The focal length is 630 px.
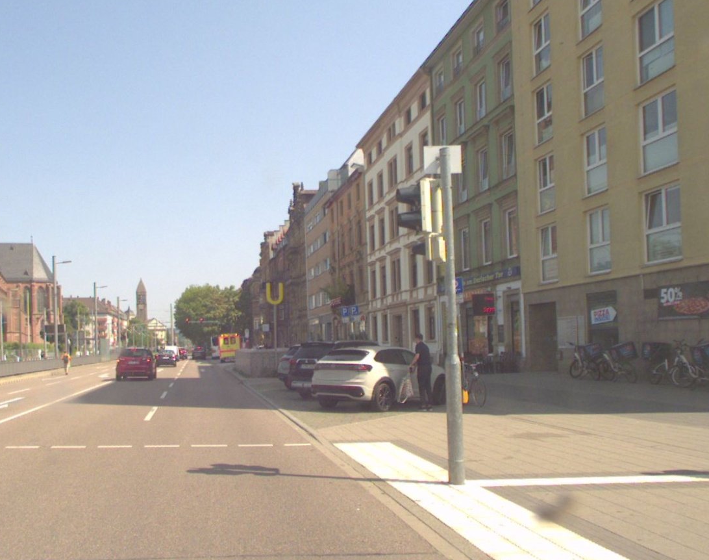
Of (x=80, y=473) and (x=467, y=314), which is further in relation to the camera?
(x=467, y=314)

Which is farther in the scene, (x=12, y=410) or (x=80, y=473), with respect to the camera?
(x=12, y=410)

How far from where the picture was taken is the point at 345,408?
14.6m

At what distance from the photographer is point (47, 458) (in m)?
7.67

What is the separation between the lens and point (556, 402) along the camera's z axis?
640 inches

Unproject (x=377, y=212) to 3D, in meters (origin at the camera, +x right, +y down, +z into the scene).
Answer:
(1.20, -4.81, 48.28)

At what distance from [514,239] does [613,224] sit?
296 inches

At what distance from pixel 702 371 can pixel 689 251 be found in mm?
3539

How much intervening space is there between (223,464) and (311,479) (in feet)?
4.21

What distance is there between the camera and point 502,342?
3041 centimetres

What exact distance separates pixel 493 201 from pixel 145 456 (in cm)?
2563

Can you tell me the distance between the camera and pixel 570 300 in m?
25.4

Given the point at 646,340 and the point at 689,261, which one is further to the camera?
the point at 646,340

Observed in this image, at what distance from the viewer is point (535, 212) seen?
27546mm

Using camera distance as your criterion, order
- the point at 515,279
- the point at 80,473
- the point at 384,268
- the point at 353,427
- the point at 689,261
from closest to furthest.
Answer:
the point at 80,473 < the point at 353,427 < the point at 689,261 < the point at 515,279 < the point at 384,268

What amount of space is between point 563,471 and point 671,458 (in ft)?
6.39

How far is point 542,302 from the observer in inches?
1086

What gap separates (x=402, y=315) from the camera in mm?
42748

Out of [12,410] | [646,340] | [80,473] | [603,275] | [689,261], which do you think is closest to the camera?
[80,473]

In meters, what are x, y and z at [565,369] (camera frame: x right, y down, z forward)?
(7.54, 3.42, 25.54)

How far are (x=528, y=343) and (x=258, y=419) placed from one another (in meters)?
17.9

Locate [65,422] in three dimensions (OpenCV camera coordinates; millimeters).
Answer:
(-5732, 2768, 11405)

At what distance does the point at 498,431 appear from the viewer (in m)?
11.2
